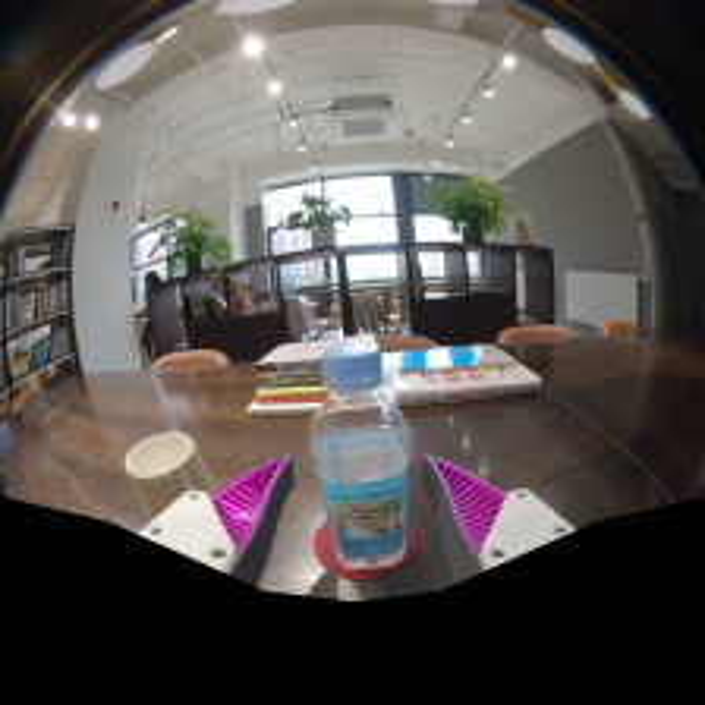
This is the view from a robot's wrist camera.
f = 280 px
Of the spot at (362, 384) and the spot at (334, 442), the spot at (362, 384) is higher.
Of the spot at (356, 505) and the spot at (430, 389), the spot at (356, 505) is higher.
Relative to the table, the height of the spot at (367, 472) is 11 centimetres.
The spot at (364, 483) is 11 centimetres above the table.
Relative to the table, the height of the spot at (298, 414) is 0 centimetres.
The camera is 21 centimetres above the table.
